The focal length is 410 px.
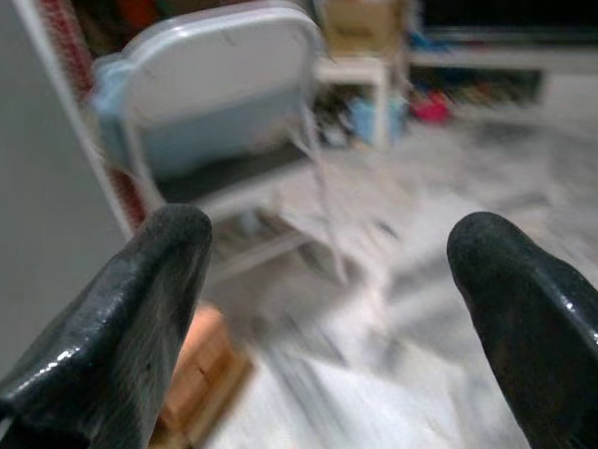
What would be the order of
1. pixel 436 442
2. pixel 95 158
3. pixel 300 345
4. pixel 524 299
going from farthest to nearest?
pixel 300 345, pixel 436 442, pixel 95 158, pixel 524 299

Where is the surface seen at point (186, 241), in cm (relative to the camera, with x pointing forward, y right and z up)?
(8.8, -2.5, -0.4)

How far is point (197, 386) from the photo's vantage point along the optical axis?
82.0 centimetres

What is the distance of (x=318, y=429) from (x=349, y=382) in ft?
0.407

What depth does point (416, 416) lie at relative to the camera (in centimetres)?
83.9

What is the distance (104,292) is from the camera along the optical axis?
6.7 centimetres

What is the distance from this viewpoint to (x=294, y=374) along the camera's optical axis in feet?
3.066

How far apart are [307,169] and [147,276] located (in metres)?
0.898

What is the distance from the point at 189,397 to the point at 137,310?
83.6 centimetres

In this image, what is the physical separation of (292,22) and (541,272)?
2.552ft

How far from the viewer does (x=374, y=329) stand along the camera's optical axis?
1.012 meters

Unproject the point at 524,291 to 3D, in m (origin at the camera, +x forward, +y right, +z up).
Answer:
(0.073, 0.041, -0.012)

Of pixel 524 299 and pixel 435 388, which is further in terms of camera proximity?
pixel 435 388

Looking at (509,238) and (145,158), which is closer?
(509,238)

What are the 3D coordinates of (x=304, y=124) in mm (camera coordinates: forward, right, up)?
(993, 12, 246)

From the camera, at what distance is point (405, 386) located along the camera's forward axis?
0.890 m

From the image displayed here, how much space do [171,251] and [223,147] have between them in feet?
2.873

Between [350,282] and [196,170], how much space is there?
1.708 ft

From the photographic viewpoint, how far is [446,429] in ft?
2.671

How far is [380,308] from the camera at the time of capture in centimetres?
106.0

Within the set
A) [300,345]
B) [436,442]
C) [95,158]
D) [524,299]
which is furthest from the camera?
[300,345]

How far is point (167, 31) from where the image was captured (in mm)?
641
